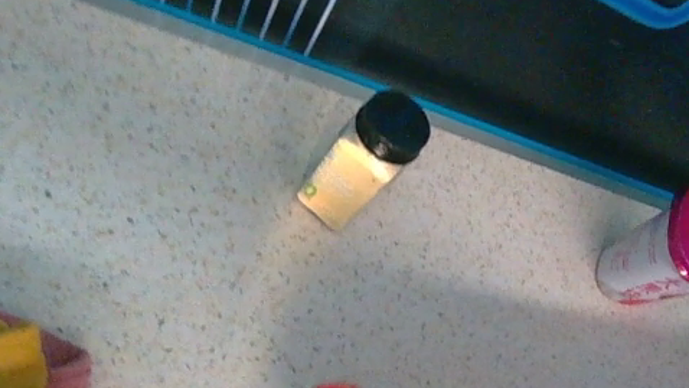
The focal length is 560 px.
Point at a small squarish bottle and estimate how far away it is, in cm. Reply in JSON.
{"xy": [387, 134], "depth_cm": 31.3}
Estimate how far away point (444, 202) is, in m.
0.457
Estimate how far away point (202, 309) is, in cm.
33.8
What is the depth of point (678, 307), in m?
0.559
